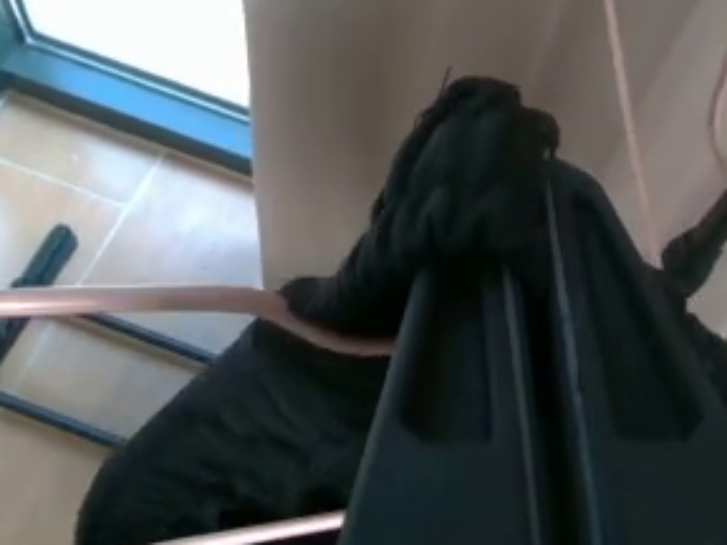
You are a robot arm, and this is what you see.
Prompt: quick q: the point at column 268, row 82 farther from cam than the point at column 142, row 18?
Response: Nope

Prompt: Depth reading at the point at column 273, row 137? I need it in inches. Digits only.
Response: 37.7

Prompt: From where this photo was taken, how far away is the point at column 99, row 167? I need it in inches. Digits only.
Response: 56.7

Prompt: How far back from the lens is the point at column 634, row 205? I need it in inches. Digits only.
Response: 32.1

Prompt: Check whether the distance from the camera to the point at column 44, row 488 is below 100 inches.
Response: Yep

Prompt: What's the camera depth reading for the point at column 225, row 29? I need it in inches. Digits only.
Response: 51.3

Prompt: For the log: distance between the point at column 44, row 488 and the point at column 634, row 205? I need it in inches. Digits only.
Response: 35.0

